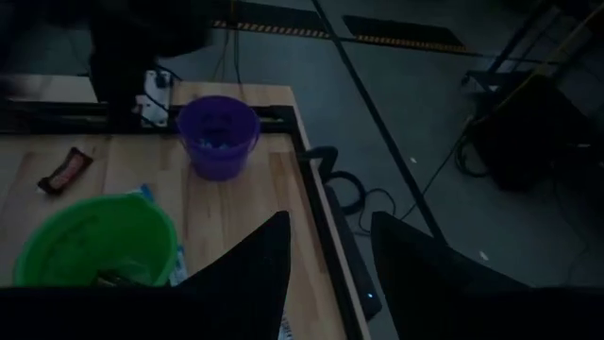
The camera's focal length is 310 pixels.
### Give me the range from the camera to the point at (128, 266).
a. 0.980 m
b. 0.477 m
b. 0.477 m

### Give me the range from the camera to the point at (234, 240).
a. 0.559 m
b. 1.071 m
a. 0.559 m

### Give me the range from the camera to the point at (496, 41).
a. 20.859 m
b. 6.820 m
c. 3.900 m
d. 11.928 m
c. 3.900 m

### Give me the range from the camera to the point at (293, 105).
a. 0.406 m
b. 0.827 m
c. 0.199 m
b. 0.827 m

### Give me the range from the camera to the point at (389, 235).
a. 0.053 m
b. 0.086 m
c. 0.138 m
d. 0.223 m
b. 0.086 m

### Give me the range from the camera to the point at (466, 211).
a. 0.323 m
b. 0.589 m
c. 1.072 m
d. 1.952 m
d. 1.952 m

